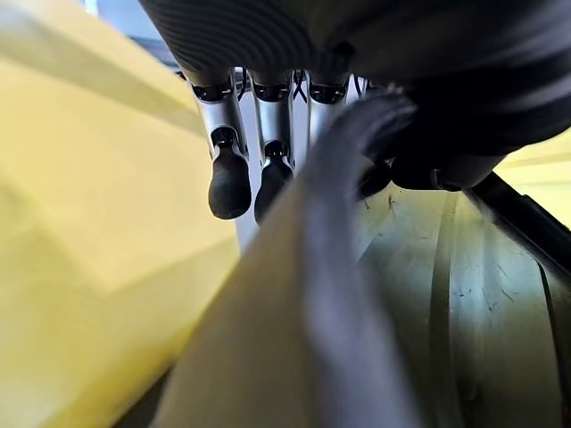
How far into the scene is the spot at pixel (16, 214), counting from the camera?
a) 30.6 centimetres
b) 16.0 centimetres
b) 16.0 centimetres

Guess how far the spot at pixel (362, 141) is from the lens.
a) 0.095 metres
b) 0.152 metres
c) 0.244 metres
a) 0.095 metres

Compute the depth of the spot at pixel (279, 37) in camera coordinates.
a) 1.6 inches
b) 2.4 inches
b) 2.4 inches

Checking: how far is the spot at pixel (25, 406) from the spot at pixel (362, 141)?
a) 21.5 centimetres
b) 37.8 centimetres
a) 21.5 centimetres

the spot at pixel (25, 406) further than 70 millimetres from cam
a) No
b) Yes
b) Yes

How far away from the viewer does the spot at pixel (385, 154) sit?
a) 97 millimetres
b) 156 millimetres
a) 97 millimetres

